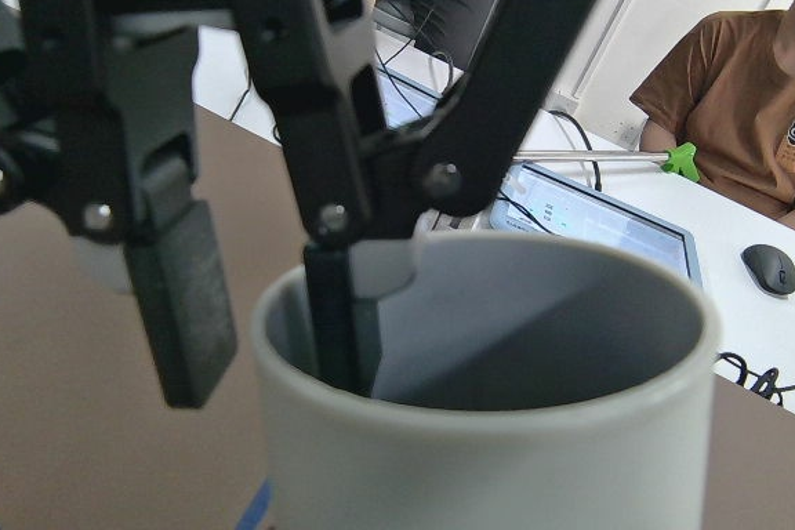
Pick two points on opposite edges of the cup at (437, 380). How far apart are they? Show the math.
Real size ≈ 7.6 cm
Edges: (260, 380), (712, 380)
Apparent size = 712 − 260 = 452 px
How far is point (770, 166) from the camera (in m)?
1.412
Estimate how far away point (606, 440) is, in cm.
9.2
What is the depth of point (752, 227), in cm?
115.1
